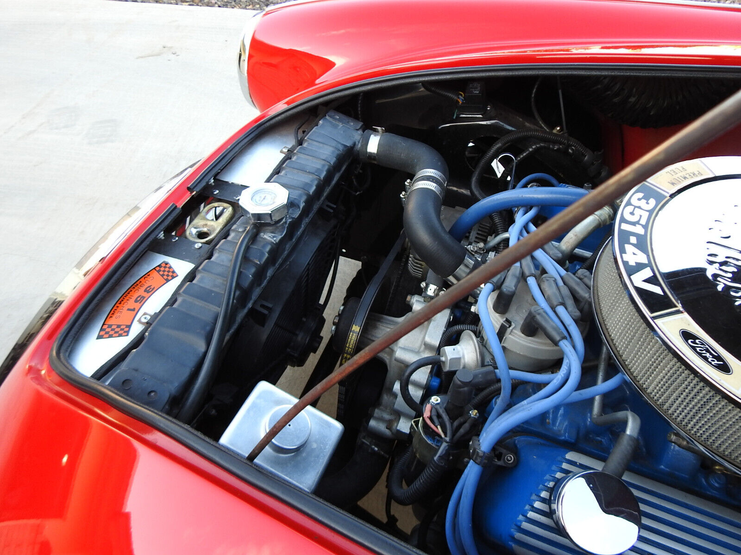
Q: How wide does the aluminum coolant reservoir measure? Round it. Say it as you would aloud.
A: Eleven centimetres
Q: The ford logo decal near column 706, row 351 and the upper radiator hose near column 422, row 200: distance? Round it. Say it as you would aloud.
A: Thirty-nine centimetres
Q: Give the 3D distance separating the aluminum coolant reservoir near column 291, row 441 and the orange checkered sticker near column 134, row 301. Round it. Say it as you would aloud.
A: Twenty-seven centimetres
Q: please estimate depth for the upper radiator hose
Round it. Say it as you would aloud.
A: Eighty-one centimetres
